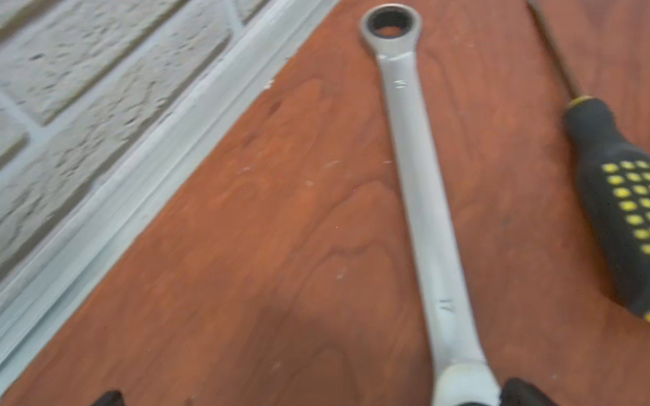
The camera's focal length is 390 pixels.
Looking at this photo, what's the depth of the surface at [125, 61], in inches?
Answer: 9.2 inches.
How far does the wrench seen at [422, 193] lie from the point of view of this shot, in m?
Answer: 0.171 metres.
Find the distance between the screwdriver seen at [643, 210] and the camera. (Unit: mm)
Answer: 136 millimetres.
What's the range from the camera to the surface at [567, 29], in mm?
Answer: 215 millimetres.
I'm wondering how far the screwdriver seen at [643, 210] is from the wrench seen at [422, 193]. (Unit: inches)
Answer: 3.0 inches.
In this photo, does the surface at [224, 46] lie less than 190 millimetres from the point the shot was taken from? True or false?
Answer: False.
